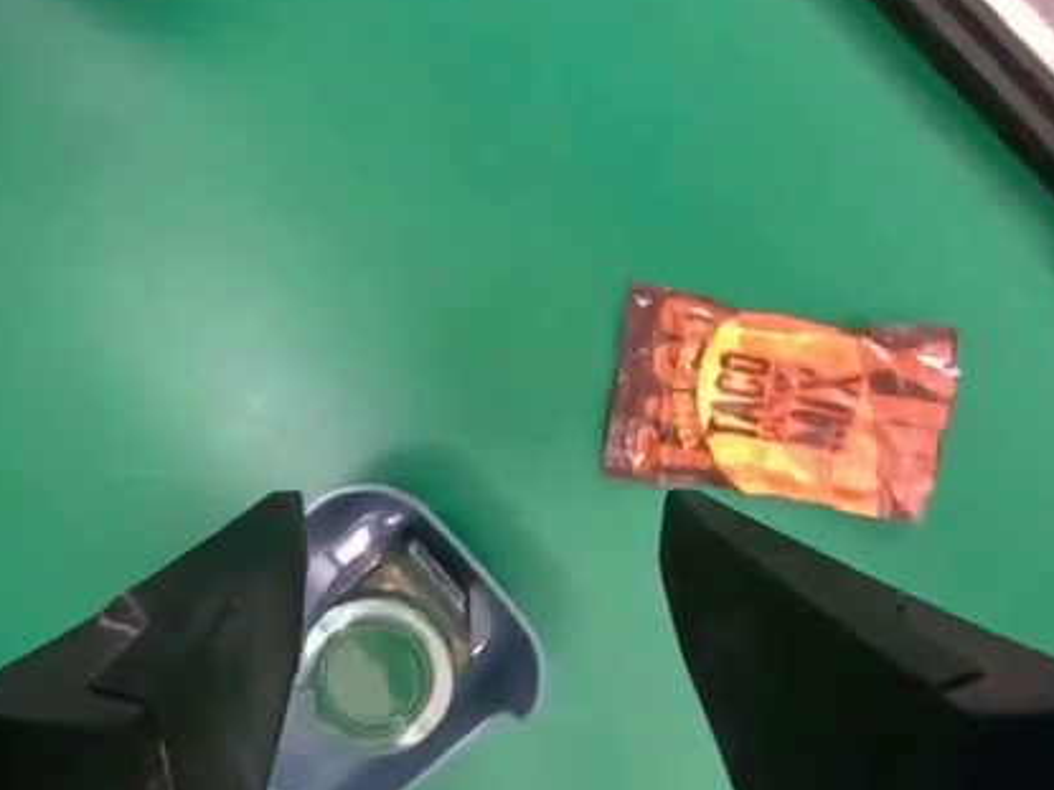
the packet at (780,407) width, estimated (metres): 0.069
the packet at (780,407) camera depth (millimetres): 318
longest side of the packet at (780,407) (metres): 0.122
